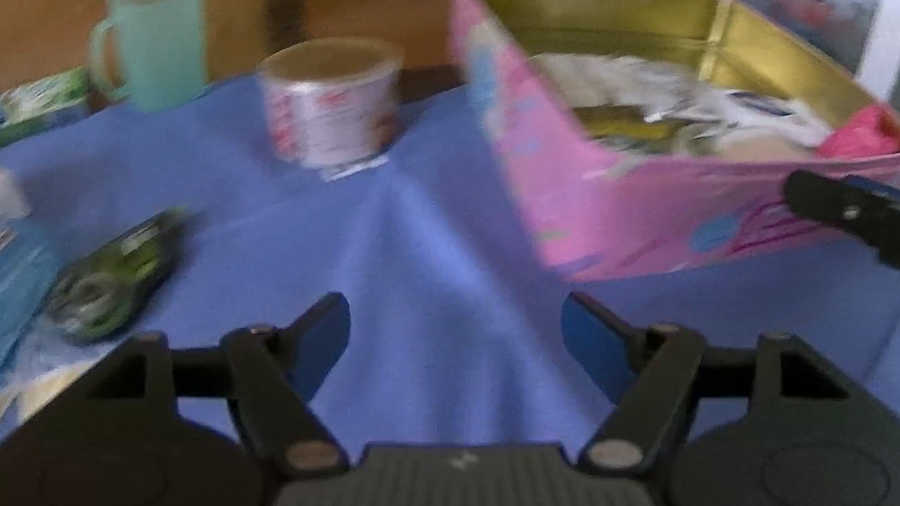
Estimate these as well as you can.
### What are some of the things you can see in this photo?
Mug, printed can, patterned box, blue tablecloth, black gripper

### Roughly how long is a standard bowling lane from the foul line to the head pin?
It is about 18 metres, or 60 feet, long.

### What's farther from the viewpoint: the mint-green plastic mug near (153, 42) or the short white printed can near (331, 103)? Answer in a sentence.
Measured from the camera, the farther of the mint-green plastic mug near (153, 42) and the short white printed can near (331, 103) is the mint-green plastic mug.

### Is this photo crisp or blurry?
Blurry

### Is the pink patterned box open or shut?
The pink patterned box is open at the top.

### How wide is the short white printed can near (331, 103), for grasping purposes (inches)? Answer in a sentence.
The real-world width of the short white printed can near (331, 103) is close to 3.2 in.

